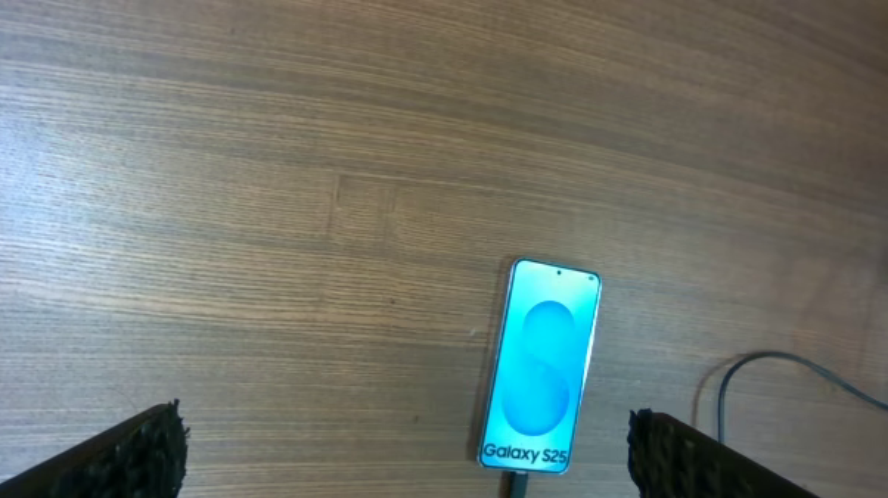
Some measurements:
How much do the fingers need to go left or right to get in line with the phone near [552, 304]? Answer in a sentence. For the fingers to line up with the phone, the hand should shift 0.095 meters to the right.
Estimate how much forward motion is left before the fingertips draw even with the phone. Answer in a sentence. Projected onto the approach axis, the distance from the fingertips to the phone comes to 0.218 meters.
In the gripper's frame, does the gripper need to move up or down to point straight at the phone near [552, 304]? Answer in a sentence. In the gripper's frame, pointing straight at the phone near [552, 304] requires the gripper to move down.
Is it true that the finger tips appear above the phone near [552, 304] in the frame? No.
